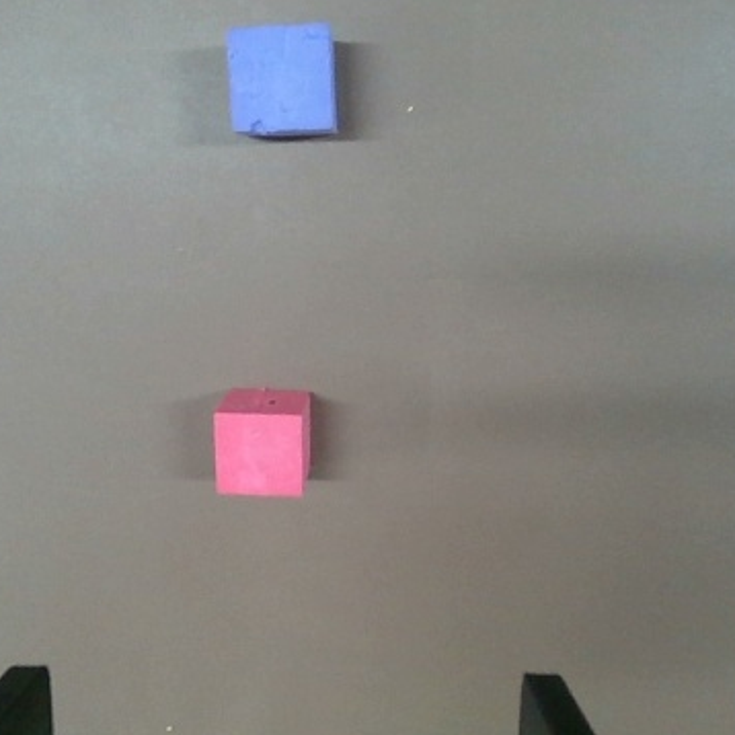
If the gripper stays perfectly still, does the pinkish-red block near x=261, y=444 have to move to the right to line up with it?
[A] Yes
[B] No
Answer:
A
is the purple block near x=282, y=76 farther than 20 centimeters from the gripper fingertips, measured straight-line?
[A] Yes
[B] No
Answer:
A
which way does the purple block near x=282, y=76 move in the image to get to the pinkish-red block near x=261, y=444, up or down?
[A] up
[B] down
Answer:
B
